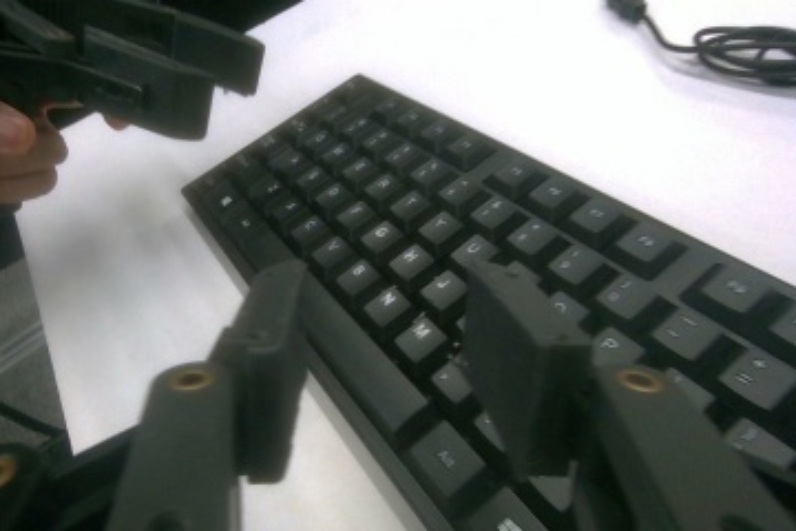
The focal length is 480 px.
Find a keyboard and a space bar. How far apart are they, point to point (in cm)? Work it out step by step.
Keyboard: pixel (376, 193), depth: about 21.3 cm
Space bar: pixel (392, 403), depth: about 15.1 cm
Gap in the image plane: about 7.5 cm
Depth gap = 21.3 - 15.1 = 6.2 cm
Total distance = sqrt(gap in the image plane^2 + depth gap^2) = sqrt(7.5^2 + 6.2^2) = 9.7 cm
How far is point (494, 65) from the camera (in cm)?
29.4
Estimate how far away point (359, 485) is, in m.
0.157
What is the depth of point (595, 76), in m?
0.262
